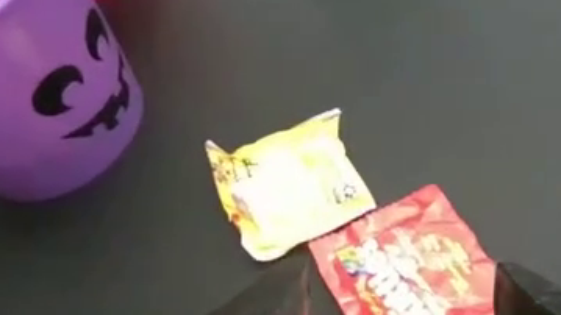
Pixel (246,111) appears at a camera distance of 32 cm.
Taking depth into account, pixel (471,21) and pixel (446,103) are 7 cm apart.
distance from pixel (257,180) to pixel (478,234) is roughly 12 cm
